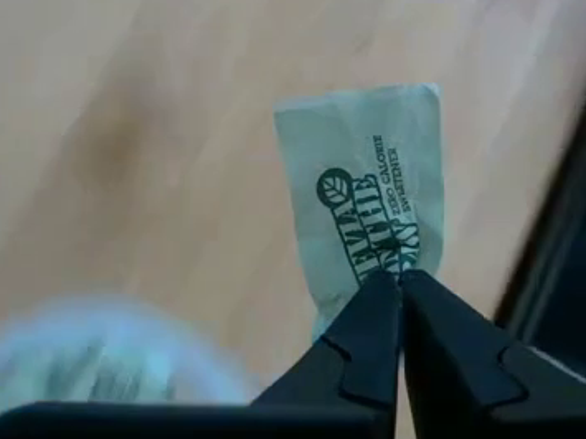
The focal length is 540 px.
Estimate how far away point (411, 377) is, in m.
0.089
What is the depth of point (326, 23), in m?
0.250
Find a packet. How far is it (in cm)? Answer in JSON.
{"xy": [360, 193], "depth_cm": 11.1}
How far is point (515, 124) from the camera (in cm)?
30.5
